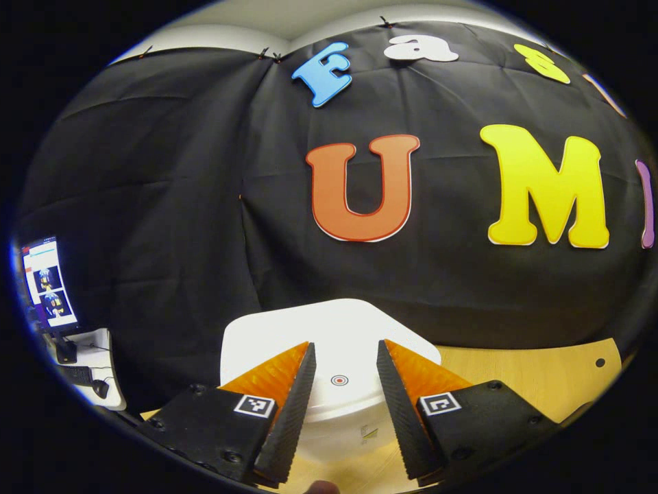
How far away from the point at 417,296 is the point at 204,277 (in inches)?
25.91

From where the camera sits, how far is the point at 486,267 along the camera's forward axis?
0.393 metres

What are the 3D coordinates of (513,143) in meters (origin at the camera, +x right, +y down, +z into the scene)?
(0.399, -0.270, 0.303)

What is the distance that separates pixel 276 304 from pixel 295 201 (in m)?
0.430

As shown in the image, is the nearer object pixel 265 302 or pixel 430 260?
pixel 430 260

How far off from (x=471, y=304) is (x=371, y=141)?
0.534 m

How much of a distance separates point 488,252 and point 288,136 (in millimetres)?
705

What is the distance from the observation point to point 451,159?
408 millimetres

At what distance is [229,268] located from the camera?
0.708 metres

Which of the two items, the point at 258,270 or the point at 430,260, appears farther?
the point at 258,270

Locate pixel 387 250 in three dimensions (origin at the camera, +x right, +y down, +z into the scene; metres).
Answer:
(0.145, 0.008, 0.531)

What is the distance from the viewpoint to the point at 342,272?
24.00 inches

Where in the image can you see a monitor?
(49, 285)

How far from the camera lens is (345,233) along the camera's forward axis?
588 millimetres

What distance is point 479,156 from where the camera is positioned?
1.200 ft

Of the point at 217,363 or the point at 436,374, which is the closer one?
the point at 436,374

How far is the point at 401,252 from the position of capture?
1.678 ft

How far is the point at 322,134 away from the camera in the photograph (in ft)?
1.966

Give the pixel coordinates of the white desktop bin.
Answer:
(331, 343)
